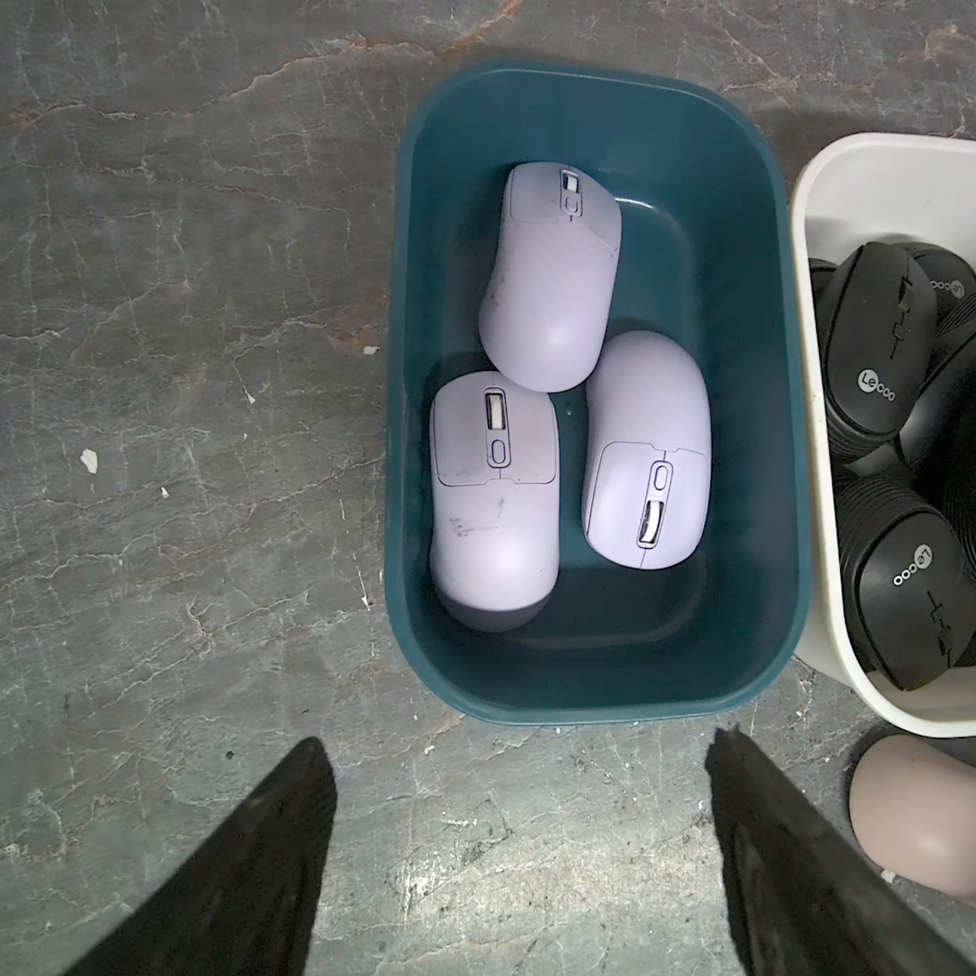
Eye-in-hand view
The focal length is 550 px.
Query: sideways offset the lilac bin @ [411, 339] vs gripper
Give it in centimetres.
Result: 4.4 centimetres left.
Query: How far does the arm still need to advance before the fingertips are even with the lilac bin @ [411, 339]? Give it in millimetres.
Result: 151 millimetres.
